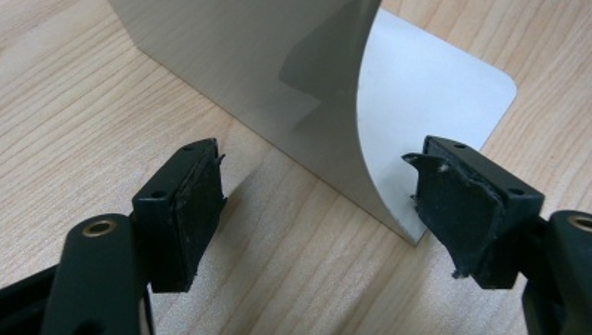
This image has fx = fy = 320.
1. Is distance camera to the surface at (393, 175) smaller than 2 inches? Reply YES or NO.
NO
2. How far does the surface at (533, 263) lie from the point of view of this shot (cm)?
6.2
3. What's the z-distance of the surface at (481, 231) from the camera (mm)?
68
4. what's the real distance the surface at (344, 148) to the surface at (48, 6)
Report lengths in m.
0.166
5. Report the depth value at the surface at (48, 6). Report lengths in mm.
155
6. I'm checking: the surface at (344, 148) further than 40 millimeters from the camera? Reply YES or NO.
YES
